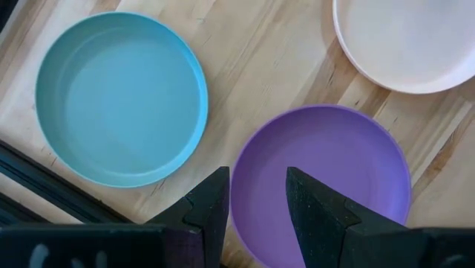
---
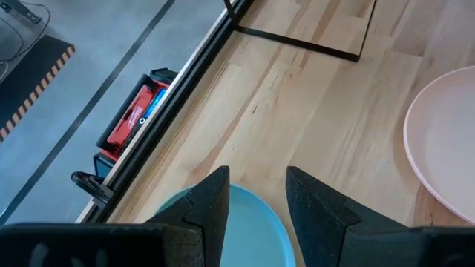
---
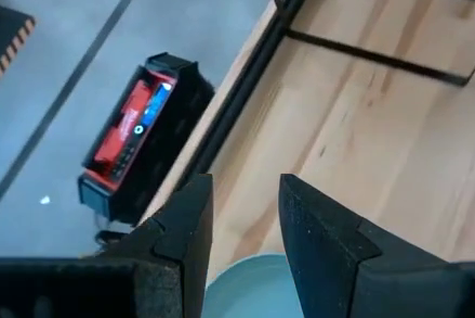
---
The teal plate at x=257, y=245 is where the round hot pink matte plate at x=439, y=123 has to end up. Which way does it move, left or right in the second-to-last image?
left

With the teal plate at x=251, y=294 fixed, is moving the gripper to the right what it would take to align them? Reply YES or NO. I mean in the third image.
YES

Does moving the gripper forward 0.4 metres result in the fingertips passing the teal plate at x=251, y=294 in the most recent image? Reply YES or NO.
YES

